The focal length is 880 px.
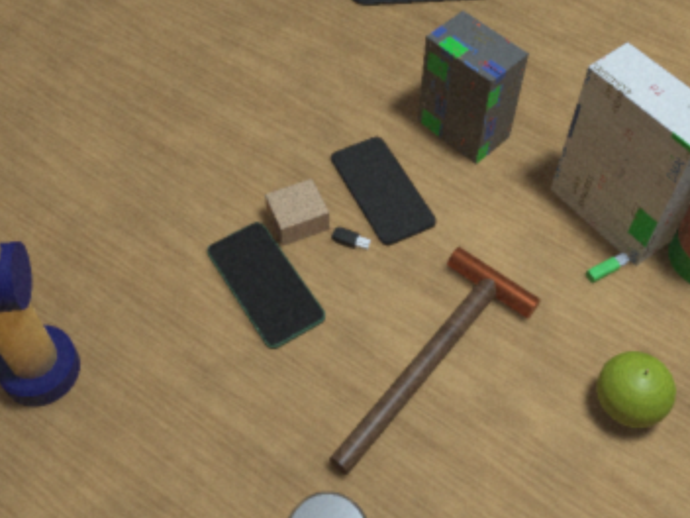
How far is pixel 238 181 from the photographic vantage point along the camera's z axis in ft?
3.652

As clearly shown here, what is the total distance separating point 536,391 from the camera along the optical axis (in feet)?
3.159

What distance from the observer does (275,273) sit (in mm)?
1031

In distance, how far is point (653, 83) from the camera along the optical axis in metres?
0.908

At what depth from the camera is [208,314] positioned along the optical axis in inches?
39.82

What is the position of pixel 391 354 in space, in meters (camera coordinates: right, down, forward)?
(0.050, 0.104, 0.986)

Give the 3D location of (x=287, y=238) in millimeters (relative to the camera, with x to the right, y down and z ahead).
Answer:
(-69, -25, 1050)

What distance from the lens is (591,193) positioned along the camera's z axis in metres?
1.040

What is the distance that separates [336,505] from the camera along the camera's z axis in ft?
2.583

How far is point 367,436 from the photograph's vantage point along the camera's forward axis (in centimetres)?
91.1

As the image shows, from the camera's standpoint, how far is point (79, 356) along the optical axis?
3.214 ft

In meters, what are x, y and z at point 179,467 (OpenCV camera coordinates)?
(-0.169, 0.212, 0.918)

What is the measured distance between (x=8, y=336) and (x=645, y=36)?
0.941 meters
